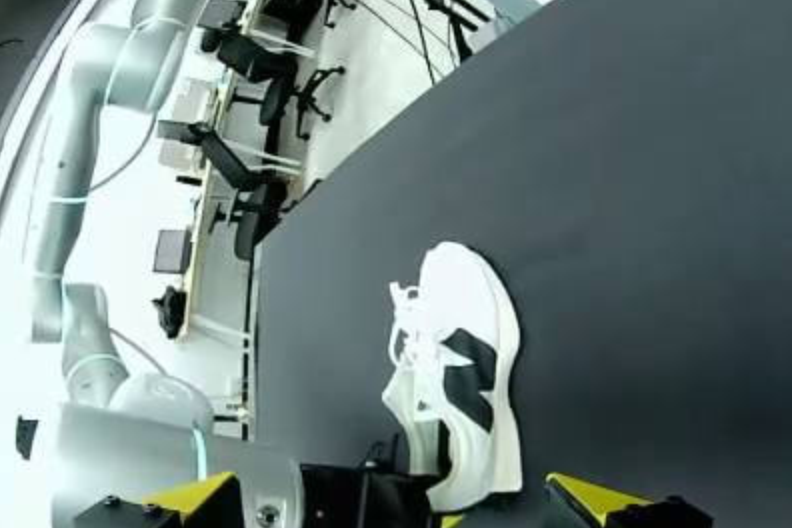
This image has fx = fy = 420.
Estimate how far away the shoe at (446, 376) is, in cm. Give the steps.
Real size ≈ 12.0 cm
Edge pixels: (392, 377), (508, 376)
Apparent size = √((508 - 392)² + (377 - 376)²) = 116 px
Distance from the camera = focal length × real size / apparent size = 420 × 12.0 / 116 = 43.4 cm
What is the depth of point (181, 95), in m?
3.272
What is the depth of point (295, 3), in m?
3.374
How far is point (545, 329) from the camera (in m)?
0.405
